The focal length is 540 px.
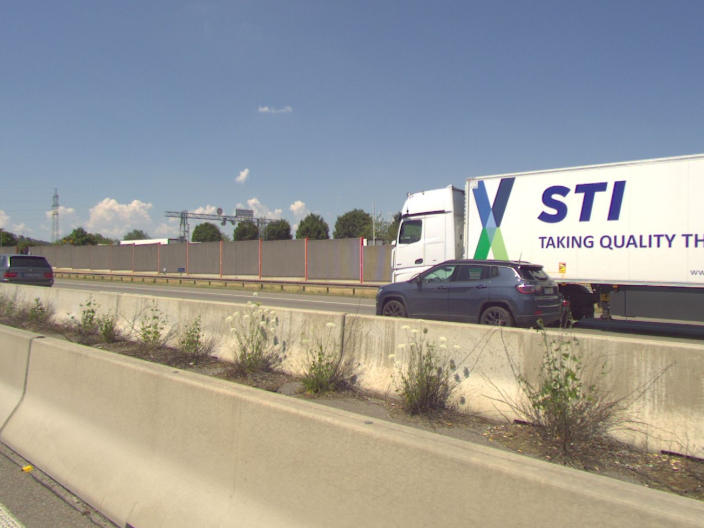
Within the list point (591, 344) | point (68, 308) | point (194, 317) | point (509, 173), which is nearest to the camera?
point (194, 317)

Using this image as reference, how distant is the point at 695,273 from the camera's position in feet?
39.0

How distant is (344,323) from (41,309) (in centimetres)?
719

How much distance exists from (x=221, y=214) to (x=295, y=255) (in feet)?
66.4

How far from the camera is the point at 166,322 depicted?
8.92 meters

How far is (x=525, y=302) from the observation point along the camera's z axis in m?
10.4

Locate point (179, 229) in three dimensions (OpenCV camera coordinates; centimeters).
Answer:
(-1867, -365, 5882)

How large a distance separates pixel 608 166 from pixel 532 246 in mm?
2669

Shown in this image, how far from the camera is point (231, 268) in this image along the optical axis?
5042cm

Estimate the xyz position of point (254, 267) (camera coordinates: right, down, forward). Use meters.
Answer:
(-8.67, 0.29, 48.12)

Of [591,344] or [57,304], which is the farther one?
[57,304]

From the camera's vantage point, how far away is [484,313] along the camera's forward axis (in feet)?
35.9

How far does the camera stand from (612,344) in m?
10.5

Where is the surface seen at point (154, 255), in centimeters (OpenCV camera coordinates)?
(-2186, -91, 6025)

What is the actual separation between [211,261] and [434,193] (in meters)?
39.5

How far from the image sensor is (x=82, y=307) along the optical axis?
37.6ft

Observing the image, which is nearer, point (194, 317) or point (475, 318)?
point (194, 317)

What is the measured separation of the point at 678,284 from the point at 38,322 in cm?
1446

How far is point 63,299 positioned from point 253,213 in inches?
2095

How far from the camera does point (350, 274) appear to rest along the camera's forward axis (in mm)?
40283

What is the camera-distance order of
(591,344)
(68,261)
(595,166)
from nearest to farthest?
(591,344), (595,166), (68,261)

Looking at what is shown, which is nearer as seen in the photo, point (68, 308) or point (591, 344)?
point (591, 344)

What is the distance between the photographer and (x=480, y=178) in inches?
590
